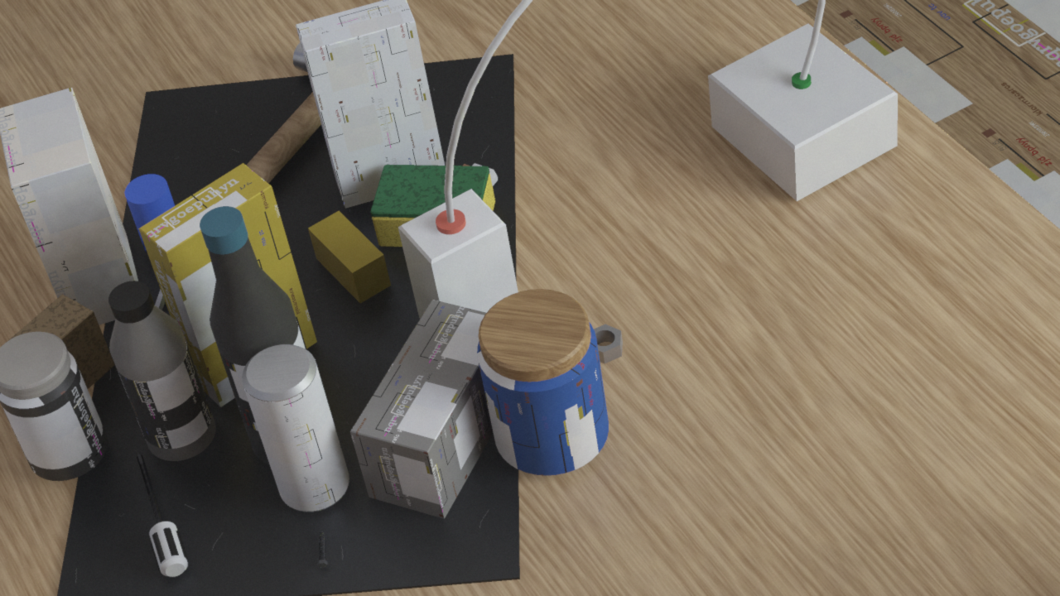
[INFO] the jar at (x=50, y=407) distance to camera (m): 1.52
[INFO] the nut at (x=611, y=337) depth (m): 1.61
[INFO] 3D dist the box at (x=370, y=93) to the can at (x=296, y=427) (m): 0.34
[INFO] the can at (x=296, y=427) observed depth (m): 1.46
